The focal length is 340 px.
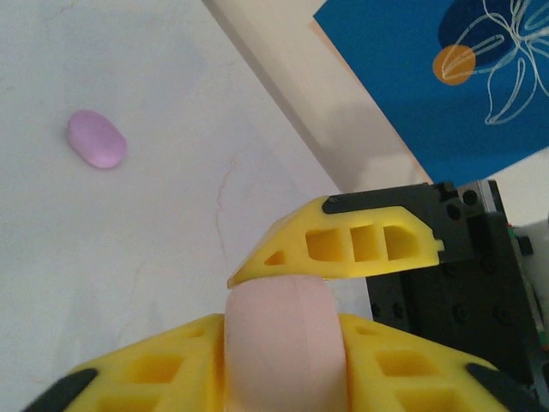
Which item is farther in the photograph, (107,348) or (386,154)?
(386,154)

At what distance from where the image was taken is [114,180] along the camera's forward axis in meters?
0.343

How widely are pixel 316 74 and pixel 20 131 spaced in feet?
1.664

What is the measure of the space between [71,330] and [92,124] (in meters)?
0.189

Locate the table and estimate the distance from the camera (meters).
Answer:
(129, 275), 0.308 meters

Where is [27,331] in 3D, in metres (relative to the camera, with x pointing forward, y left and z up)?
(0.241, 0.179, -0.091)

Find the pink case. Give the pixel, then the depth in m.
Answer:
(283, 369), 0.069 m

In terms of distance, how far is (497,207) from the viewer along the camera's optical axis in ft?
0.400

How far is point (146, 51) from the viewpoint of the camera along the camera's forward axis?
0.467 metres

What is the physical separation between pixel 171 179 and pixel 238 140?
151 millimetres

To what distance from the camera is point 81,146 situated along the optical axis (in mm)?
319

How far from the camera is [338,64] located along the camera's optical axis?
628 millimetres

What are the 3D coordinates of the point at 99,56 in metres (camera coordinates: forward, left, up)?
(0.406, 0.214, 0.181)

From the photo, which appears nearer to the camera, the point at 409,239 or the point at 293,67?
the point at 409,239

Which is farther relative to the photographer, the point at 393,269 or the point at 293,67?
the point at 293,67

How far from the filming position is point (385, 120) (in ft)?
2.045

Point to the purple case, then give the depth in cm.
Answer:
(97, 141), 32.2 cm

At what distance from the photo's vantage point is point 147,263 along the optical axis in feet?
1.061

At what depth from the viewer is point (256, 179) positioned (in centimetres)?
49.0

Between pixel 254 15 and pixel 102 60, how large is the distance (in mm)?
377
